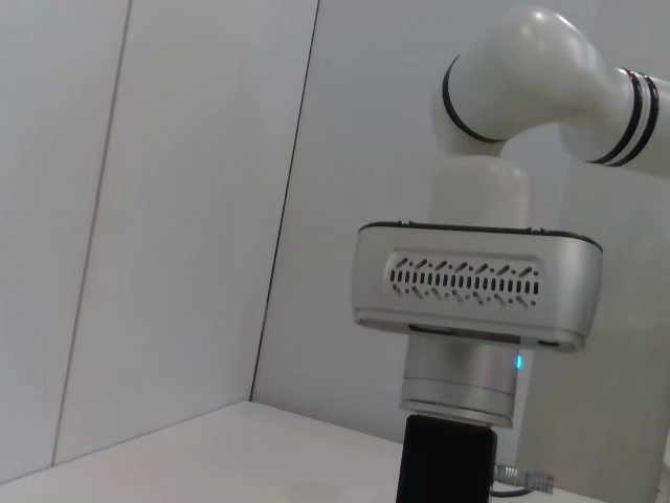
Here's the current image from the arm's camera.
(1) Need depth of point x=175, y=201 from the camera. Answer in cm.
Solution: It's about 69.0cm away.
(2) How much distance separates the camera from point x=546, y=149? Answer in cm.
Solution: 84.5cm from the camera.
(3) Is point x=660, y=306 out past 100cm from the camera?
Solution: yes
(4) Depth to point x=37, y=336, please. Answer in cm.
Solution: I'd estimate 54.1cm.
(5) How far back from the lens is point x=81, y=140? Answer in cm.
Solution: The depth is 55.3cm.
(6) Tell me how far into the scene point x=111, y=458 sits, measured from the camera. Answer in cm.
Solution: The depth is 63.2cm.
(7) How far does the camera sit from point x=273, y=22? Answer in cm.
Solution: 82.5cm.
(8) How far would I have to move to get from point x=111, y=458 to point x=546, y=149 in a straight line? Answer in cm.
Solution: Best guess: 64.1cm.
